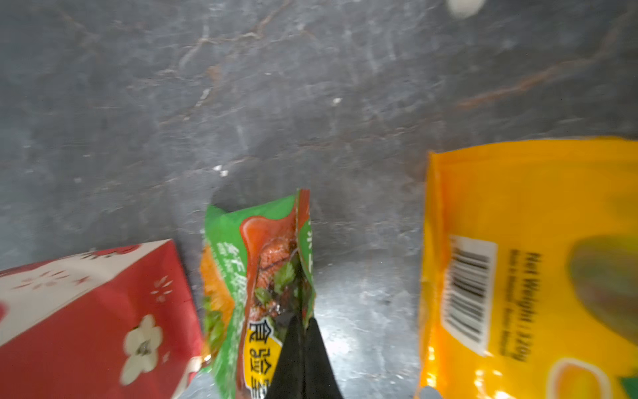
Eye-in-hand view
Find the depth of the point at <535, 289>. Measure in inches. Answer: 4 in
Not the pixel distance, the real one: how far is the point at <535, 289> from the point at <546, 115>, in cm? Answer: 11 cm
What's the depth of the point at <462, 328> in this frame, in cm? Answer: 11 cm
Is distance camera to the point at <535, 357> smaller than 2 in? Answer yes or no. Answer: No
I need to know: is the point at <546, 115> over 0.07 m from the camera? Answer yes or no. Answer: Yes
